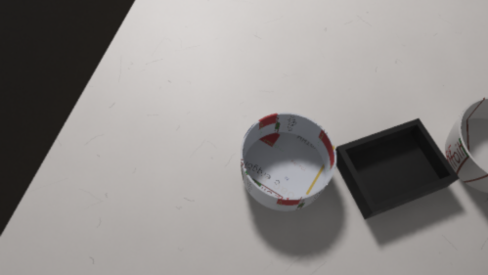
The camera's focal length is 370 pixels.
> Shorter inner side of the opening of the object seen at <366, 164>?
4.9 cm
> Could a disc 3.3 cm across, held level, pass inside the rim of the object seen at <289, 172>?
Yes
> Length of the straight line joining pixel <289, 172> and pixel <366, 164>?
6.5 cm
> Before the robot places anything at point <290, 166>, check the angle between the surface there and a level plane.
0°
